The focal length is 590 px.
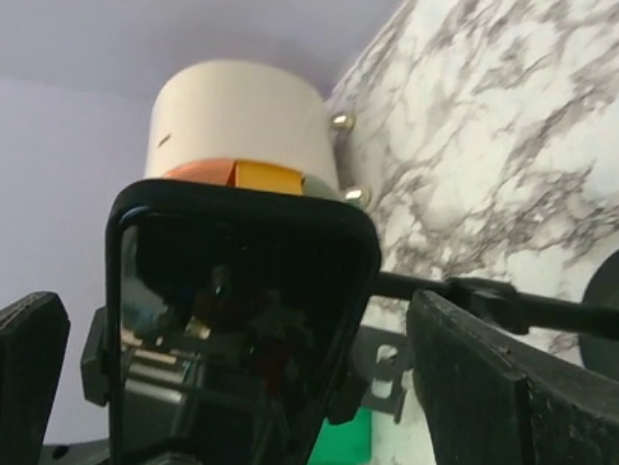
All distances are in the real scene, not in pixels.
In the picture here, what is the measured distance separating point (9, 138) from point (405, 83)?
55.7 centimetres

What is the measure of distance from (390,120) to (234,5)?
23.6cm

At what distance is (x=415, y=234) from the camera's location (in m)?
0.600

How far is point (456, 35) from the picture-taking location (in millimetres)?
585

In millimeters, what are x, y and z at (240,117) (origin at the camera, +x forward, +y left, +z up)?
(651, 77, 128)

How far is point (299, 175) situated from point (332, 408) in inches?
16.70

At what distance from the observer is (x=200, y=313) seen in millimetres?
174

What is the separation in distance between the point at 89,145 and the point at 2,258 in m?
0.209

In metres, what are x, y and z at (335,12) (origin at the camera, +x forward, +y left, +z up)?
(0.730, -0.032, 0.270)

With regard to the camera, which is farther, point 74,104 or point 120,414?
point 74,104

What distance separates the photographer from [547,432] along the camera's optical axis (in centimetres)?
8.1

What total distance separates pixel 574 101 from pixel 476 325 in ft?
1.207

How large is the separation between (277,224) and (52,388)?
0.221 feet

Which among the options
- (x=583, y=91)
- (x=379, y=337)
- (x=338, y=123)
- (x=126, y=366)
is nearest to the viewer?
(x=126, y=366)

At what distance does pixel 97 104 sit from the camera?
2.886 ft

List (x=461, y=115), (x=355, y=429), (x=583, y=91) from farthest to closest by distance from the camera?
1. (x=355, y=429)
2. (x=461, y=115)
3. (x=583, y=91)

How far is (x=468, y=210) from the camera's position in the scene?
52.8cm

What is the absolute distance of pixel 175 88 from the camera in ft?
2.293

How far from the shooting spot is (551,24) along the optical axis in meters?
0.465

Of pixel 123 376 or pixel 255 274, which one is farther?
pixel 123 376

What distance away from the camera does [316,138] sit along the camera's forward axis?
2.312 ft

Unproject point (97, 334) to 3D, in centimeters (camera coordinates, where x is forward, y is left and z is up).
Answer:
(19.0, 7.0, -3.4)

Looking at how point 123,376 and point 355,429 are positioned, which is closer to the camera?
point 123,376
